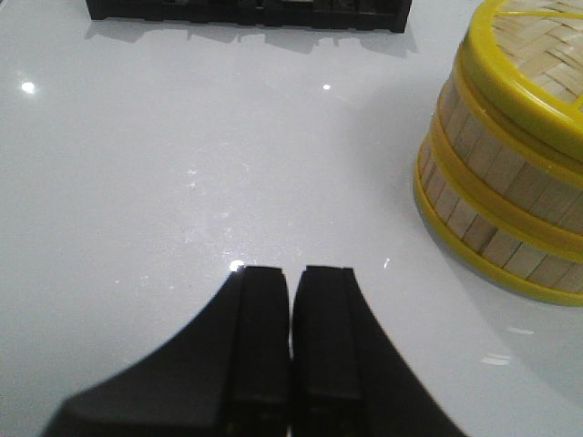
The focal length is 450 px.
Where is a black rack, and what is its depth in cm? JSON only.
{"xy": [326, 17], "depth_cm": 57.4}
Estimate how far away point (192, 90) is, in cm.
49.2
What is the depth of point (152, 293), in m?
0.333
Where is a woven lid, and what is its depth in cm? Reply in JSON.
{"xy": [521, 50], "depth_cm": 29.5}
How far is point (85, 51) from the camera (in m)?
0.528
